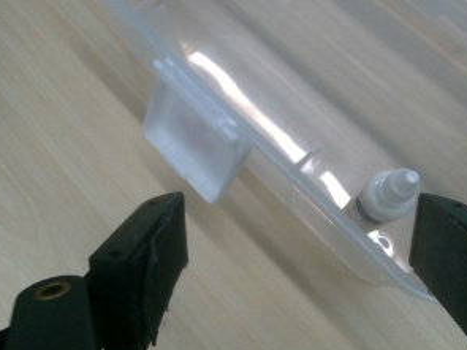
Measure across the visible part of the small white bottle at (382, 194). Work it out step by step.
Actual span ≈ 2.8 cm
Opposite edges: (368, 180), (403, 215)
Span in pixels = sqrt((403 - 368)^2 + (215 - 180)^2) = 49 px
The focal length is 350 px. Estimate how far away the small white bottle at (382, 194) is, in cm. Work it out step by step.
Depth = focal length * actual span / span in pixels = 350 * 2.8 / 49 = 20.0 cm
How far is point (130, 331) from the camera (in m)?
0.07
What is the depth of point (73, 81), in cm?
28.6
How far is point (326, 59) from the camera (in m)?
0.29
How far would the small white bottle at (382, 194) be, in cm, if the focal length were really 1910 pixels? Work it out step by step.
Depth = focal length * actual span / span in pixels = 1910 * 2.8 / 49 = 109.1 cm
